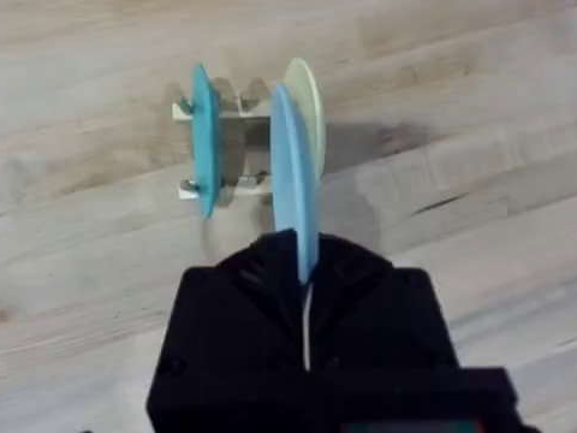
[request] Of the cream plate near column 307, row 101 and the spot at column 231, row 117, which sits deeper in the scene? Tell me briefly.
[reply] The spot at column 231, row 117 is further.
